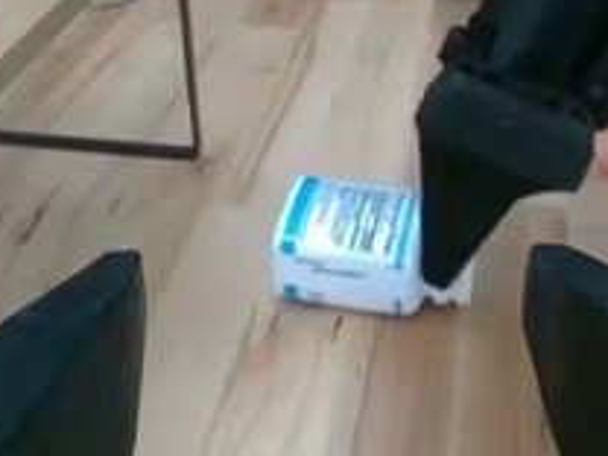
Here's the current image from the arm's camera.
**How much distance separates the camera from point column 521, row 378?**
It's 38.7 cm away.

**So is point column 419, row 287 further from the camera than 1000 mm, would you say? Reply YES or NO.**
NO.

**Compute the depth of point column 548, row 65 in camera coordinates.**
Its depth is about 30.9 cm.

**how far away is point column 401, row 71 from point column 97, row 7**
~24.7 cm

